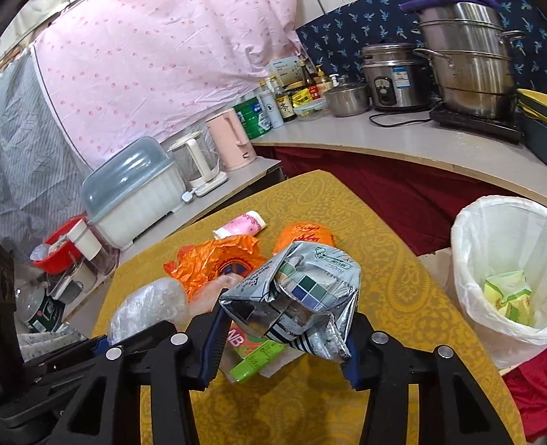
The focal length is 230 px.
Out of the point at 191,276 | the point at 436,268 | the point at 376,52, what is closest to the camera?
the point at 191,276

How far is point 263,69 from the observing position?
3.509ft

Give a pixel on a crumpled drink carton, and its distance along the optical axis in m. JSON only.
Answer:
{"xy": [297, 285], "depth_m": 0.080}

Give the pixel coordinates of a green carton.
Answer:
(254, 358)

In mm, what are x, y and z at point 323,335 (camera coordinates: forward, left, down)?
(73, -17, 39)

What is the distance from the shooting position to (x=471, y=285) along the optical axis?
0.17 metres

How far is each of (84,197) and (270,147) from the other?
0.77 meters

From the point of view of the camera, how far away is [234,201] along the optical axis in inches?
31.06

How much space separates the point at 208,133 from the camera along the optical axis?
2.870 ft

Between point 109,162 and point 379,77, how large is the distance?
39.86 inches

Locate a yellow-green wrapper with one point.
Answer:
[508,294]

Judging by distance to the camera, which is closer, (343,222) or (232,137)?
(343,222)

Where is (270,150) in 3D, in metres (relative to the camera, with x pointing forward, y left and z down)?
(0.938, 0.015, -0.301)

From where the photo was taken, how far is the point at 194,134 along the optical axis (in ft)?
2.65

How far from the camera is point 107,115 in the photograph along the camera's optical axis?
0.70 meters

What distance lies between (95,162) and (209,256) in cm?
86.8

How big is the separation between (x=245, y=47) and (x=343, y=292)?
4.182 ft

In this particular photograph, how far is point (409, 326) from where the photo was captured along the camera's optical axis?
19.4 centimetres

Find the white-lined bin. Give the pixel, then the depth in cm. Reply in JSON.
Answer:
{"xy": [465, 248], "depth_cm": 21.9}

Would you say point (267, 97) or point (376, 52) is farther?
point (267, 97)

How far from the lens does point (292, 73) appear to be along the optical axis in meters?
1.10
